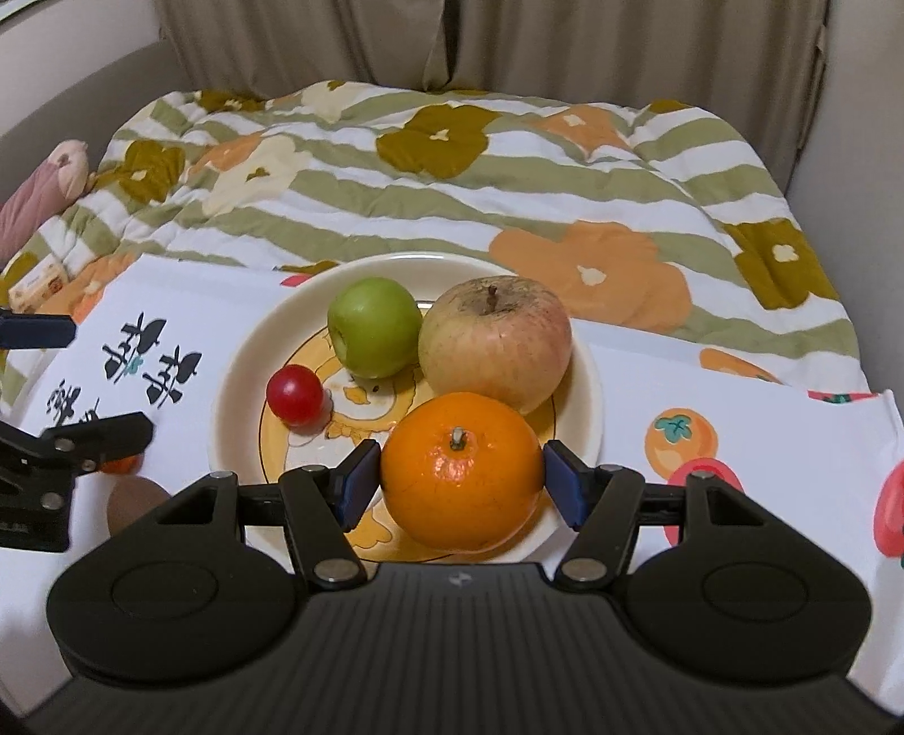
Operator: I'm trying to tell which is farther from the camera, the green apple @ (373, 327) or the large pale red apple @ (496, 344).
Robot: green apple
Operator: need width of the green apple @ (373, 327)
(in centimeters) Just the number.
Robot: 5.1
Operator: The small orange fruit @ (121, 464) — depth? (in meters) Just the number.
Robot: 0.197
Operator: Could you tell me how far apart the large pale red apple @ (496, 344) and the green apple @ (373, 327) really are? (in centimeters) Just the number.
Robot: 6.5
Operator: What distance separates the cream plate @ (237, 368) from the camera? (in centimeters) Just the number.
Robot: 21.3
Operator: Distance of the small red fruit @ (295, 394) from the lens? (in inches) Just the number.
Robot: 8.0
